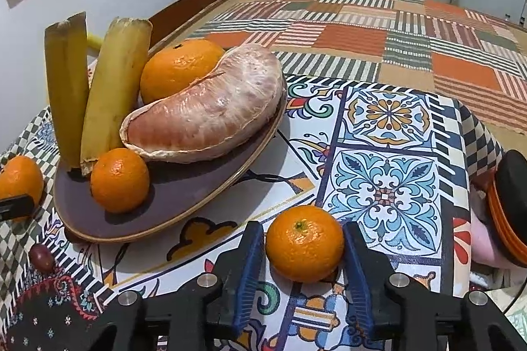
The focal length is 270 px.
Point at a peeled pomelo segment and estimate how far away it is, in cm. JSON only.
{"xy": [208, 108], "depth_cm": 13.6}
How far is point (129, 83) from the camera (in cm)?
14.4
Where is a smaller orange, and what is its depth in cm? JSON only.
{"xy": [304, 243], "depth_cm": 10.0}
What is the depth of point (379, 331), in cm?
6.2
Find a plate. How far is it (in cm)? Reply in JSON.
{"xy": [104, 225], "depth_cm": 12.2}
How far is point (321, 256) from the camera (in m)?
0.100
